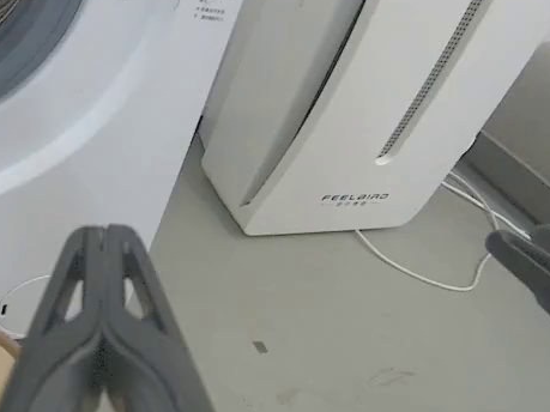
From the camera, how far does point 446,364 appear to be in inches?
38.83

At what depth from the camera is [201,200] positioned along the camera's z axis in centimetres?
107.8

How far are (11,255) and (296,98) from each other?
0.50m

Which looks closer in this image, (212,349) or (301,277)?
(212,349)

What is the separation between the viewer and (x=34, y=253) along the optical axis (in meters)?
0.58

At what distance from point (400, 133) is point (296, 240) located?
24.9 centimetres

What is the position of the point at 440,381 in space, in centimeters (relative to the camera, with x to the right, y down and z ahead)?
(23.6, 26.0, 95.2)

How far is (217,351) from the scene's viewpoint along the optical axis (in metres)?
0.82

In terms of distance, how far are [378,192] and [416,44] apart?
0.970 ft

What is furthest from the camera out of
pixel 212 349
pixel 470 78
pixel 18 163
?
pixel 470 78

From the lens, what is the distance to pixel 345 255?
1.11 metres

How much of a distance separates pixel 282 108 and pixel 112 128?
0.45 metres

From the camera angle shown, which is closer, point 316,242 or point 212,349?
point 212,349

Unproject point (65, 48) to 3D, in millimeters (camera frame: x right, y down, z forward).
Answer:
(-172, -133, 466)

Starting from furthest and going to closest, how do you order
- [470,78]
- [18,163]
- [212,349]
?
[470,78], [212,349], [18,163]

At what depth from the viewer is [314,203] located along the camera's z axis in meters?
1.04

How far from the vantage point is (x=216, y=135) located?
3.582 ft

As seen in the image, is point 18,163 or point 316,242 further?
point 316,242

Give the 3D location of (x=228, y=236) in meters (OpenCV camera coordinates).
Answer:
(-0.082, 0.053, 1.029)

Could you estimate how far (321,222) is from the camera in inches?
43.01

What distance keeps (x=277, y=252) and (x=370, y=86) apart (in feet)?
1.05

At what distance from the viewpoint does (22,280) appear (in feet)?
1.95

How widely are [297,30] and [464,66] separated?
247 millimetres
